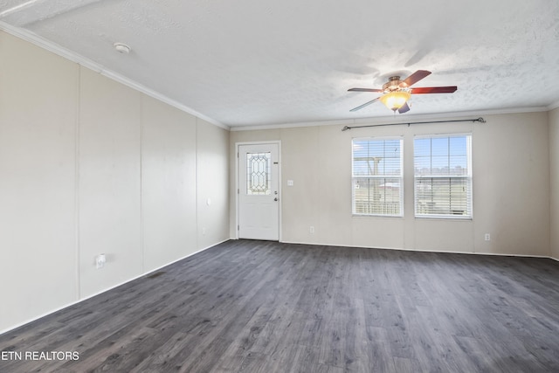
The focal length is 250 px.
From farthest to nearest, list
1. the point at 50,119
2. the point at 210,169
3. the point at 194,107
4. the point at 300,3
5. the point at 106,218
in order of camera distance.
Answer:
the point at 210,169, the point at 194,107, the point at 106,218, the point at 50,119, the point at 300,3

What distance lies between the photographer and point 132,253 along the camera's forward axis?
132 inches

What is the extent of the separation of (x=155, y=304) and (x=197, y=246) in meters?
2.06

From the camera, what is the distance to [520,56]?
2631 mm

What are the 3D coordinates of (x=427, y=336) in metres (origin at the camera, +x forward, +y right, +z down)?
(2.10, 1.25, 1.27)

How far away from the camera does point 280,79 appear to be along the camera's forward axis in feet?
10.6

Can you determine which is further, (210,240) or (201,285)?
(210,240)

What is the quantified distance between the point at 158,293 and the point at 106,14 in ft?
9.16

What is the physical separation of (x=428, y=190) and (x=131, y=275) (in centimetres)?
520

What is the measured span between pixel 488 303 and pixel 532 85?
2981 mm

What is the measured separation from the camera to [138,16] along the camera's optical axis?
2.02m

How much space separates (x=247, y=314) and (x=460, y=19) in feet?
10.6

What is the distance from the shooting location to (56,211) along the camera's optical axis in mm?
2482

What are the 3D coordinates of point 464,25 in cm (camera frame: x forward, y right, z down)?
(212, 157, -137)

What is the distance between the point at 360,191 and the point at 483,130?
2.43m

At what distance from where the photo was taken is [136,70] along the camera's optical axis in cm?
298

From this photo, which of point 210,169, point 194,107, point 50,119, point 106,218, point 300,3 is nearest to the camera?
point 300,3

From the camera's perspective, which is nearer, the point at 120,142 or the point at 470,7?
the point at 470,7

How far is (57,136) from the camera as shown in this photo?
2494 millimetres

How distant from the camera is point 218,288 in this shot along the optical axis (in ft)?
10.1

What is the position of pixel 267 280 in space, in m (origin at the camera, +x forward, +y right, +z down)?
(3.35, -0.16, 1.27)

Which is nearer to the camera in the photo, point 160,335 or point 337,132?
point 160,335

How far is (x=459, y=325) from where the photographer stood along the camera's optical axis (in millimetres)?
2275
